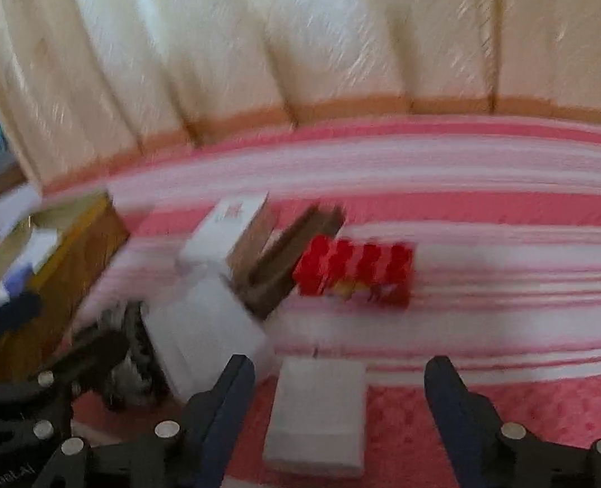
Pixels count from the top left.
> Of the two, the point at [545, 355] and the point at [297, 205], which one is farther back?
The point at [297, 205].
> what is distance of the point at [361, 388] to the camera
13 cm.
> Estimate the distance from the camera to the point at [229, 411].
9 cm.
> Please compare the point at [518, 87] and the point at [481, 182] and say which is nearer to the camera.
The point at [481, 182].
